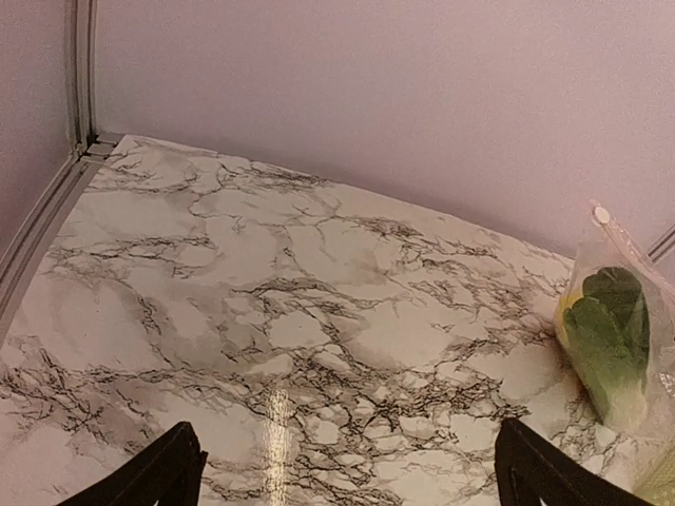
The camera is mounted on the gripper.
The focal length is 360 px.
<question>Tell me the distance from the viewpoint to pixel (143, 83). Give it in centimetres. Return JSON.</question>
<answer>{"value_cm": 37}</answer>
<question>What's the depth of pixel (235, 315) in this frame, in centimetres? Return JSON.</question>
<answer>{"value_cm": 31}</answer>
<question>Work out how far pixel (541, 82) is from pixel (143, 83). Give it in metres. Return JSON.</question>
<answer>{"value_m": 0.53}</answer>
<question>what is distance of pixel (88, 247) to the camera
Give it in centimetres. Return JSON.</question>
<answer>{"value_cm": 29}</answer>
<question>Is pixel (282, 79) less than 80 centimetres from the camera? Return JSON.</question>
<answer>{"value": true}</answer>
